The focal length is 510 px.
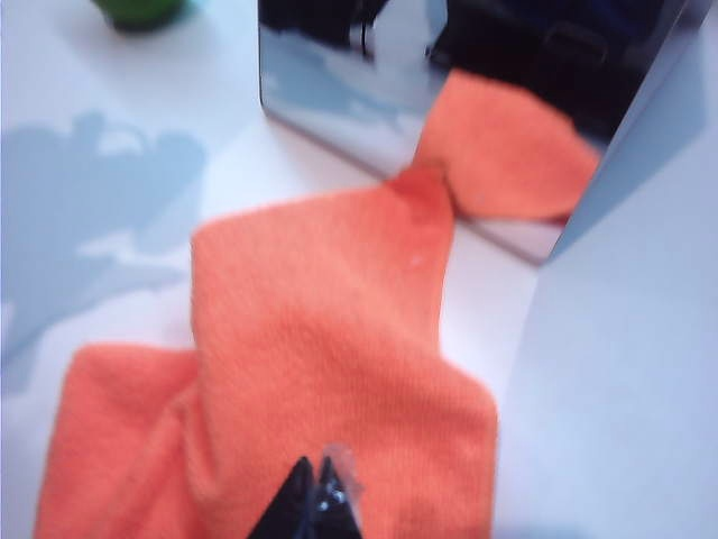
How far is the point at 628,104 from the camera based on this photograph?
7.50 inches

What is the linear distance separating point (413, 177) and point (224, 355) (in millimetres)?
136

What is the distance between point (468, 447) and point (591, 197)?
0.535 feet

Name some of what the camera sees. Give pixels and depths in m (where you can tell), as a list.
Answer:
- cloth (325, 359): 0.193 m
- mirror (370, 101)

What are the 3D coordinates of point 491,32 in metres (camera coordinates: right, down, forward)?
(0.049, -0.092, 0.199)

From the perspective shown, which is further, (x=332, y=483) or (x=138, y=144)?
(x=138, y=144)

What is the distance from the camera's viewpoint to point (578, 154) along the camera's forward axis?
21.3 cm

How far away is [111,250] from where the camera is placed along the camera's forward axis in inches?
10.86

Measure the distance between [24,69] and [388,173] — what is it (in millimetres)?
274

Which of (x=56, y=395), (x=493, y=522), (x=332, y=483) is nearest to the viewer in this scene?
(x=332, y=483)

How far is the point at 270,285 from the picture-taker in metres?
0.201

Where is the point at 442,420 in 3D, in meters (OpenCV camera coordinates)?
(0.029, 0.057, 0.190)

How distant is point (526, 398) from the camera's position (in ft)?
0.746

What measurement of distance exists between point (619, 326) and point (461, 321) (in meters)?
0.074

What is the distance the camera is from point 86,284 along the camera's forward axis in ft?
0.875

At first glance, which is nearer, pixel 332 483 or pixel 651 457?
pixel 332 483

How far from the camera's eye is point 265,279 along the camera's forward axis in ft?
0.664

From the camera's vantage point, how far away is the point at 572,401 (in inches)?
8.89
